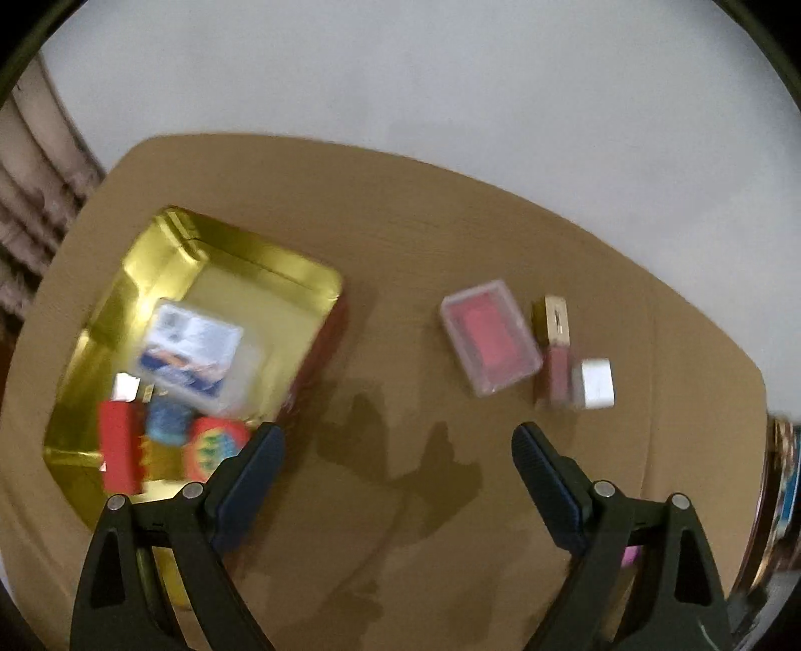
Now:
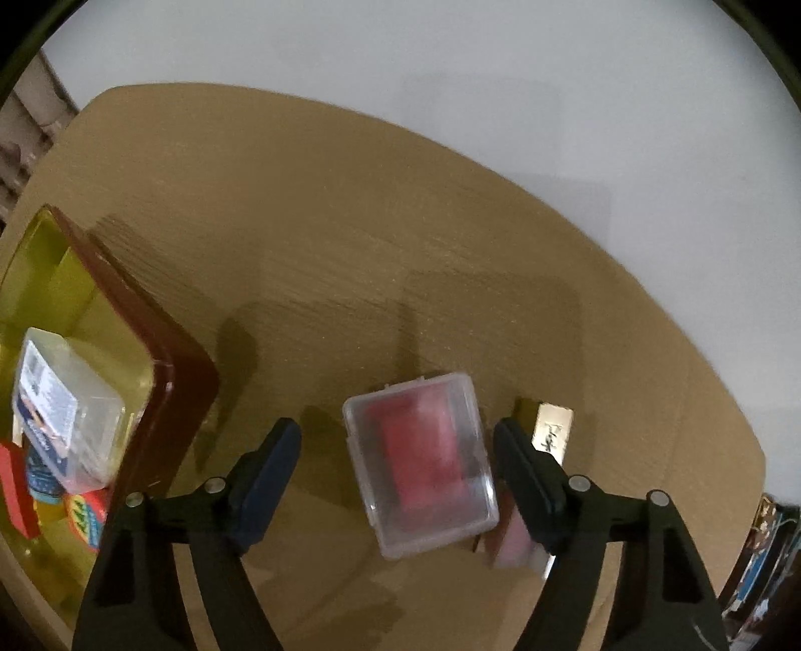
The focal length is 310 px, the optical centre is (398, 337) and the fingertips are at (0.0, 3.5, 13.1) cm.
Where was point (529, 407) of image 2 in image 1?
[539, 306]
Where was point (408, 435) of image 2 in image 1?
[479, 320]
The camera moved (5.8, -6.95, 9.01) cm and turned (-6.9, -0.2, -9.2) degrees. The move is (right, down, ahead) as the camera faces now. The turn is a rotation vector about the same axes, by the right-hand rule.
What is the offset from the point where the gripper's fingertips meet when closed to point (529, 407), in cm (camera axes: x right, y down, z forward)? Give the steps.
Match in image 1: (539, 306)
Lens distortion: small
Corrected for the turn = (539, 306) rotated by (6.9, 0.2, 9.2) degrees = (549, 291)
Parallax in y = 291 - 407 = -116 px
Pixels from centre = 291 - 337 = -46 px
Depth = (focal length * move down - pixels from centre * move ahead) / parallax = (310 * (-6.95) - (-46) * 9.01) / (-116) = (-2154.5 - (-414.46)) / (-116) = -1740.04 / (-116) = 15.0 cm
Right of the camera ≈ 6.9 cm
Down from the camera ≈ 3.7 cm
Offset = (right, down, depth) - fingertips = (6.9, 3.7, 15.0) - (0.0, 3.5, 13.1) = (6.9, 0.2, 1.9) cm
If I closed now, would that point be between the fingertips? no
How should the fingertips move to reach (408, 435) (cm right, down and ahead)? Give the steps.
Match in image 1: (479, 320)
Lens distortion: small
Corrected for the turn = (479, 320) rotated by (6.9, 0.2, 9.2) degrees = (486, 296)
Parallax in y = 296 - 435 = -139 px
Pixels from centre = 296 - 337 = -41 px
Depth = (focal length * move down - pixels from centre * move ahead) / parallax = (310 * (-6.95) - (-41) * 9.01) / (-139) = (-2154.5 - (-369.41)) / (-139) = -1785.09 / (-139) = 12.8 cm
Right of the camera ≈ 0.4 cm
Down from the camera ≈ 4.2 cm
Offset = (right, down, depth) - fingertips = (0.4, 4.2, 12.8) - (0.0, 3.5, 13.1) = (0.4, 0.7, -0.3) cm
If I closed now, would that point be between the fingertips? yes
